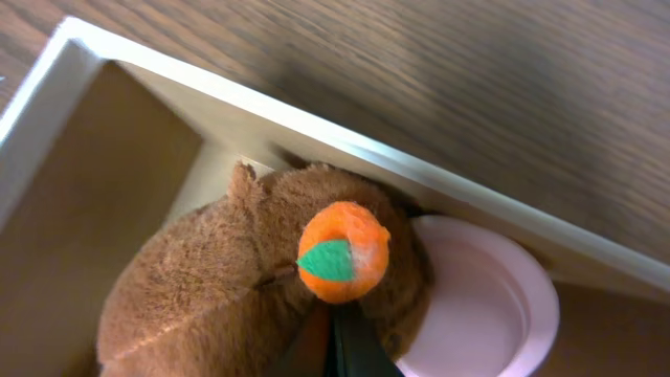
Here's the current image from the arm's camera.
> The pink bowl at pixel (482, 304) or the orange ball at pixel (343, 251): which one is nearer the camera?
Closer: the orange ball
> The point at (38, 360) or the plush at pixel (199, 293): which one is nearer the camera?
Closer: the plush at pixel (199, 293)
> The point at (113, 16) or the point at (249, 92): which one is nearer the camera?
Closer: the point at (249, 92)
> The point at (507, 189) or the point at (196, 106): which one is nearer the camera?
Closer: the point at (196, 106)
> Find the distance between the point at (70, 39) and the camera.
Around 0.082 m.
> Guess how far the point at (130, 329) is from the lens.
That's 0.087 m.
